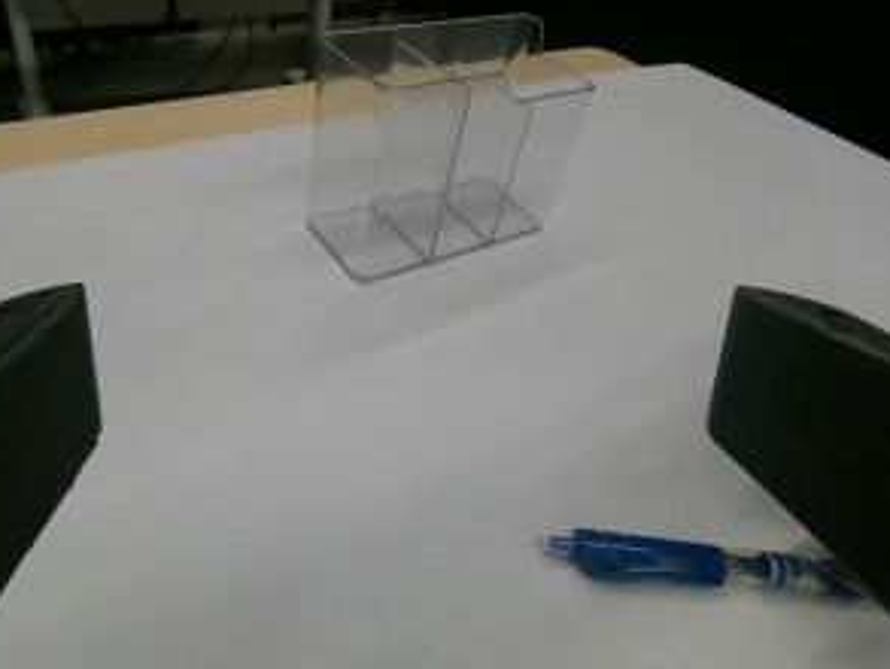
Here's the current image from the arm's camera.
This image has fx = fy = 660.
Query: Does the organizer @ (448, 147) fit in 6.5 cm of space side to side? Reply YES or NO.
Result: NO
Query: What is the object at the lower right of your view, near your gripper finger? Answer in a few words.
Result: A blue pen.
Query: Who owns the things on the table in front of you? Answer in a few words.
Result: I can't tell from the photo.
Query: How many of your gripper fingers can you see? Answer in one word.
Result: Two
